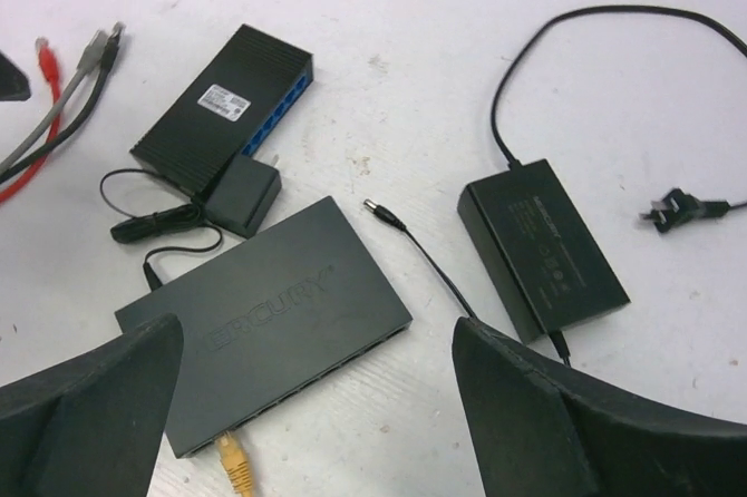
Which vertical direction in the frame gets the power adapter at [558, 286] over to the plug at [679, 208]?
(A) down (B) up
(B)
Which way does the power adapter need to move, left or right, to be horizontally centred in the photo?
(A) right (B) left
(B)
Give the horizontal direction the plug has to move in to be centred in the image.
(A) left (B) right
(A)
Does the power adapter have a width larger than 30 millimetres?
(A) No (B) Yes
(B)
